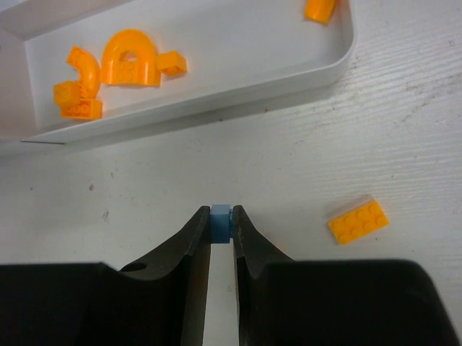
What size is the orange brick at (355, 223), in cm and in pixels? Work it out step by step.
Real size ~ 3.2 cm
Edge pixels: (333, 234), (382, 210)
Apparent size = sqrt((382 - 333)**2 + (234 - 210)**2) = 55 px
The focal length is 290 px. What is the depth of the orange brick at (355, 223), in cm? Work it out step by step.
Distance = focal length * real size / apparent size = 290 * 3.2 / 55 = 16.9 cm
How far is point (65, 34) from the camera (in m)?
0.238
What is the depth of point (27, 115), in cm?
24.4
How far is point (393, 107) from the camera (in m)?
0.173
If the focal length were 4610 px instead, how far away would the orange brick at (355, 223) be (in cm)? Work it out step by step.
Distance = focal length * real size / apparent size = 4610 * 3.2 / 55 = 268.2 cm
